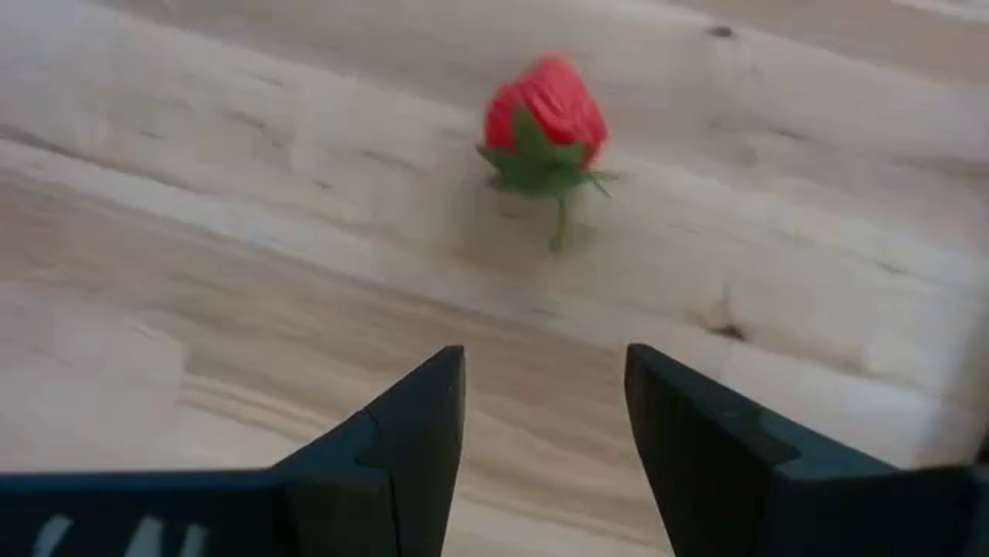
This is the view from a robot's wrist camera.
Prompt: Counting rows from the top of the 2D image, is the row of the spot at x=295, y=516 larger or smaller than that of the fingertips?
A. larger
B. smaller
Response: A

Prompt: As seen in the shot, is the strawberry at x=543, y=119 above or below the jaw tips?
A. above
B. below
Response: A

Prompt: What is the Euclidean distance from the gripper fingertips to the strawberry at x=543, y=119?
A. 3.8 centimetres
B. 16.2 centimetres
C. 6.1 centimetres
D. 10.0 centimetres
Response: C

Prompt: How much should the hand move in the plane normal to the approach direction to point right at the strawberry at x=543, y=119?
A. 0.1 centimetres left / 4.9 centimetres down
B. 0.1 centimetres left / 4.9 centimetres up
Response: B

